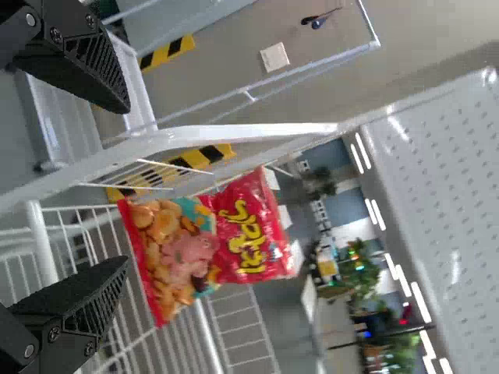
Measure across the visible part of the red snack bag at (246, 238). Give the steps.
Actual size: about 15.2 cm
Opposite edges: (232, 181), (257, 281)
Apparent size = sqrt((257 - 232)^2 + (281 - 181)^2) = 103 px
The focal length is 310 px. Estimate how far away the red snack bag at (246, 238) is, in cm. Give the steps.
Depth = focal length * actual size / apparent size = 310 * 15.2 / 103 = 45.7 cm
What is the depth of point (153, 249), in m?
0.405
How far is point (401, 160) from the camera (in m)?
0.443
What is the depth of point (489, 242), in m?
0.412
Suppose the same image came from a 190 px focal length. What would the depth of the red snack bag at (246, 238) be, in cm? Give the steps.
Depth = focal length * actual size / apparent size = 190 * 15.2 / 103 = 28.0 cm
